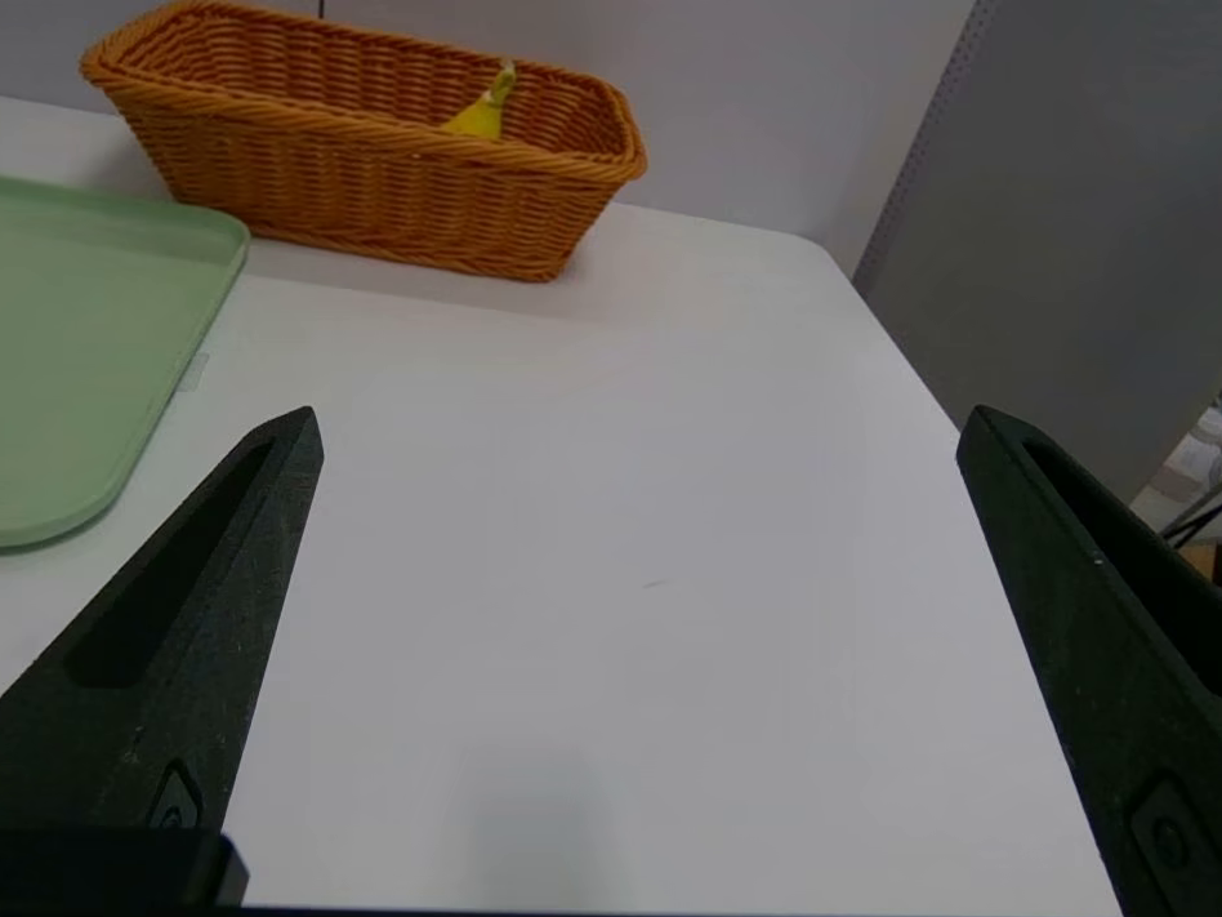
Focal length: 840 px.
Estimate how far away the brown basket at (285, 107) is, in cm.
41.2
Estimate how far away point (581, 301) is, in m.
0.490
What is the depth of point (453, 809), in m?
0.235
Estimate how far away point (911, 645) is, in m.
0.321
